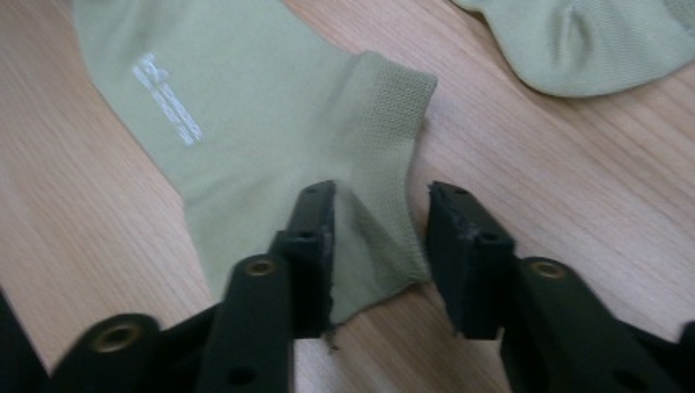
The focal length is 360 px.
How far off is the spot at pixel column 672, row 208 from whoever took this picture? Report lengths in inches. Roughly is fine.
About 4 inches from the camera.

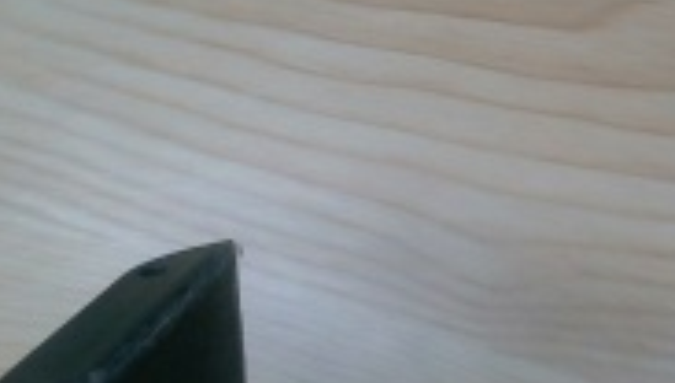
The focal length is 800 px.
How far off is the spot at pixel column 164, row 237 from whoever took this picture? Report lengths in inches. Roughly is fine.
About 6 inches from the camera.

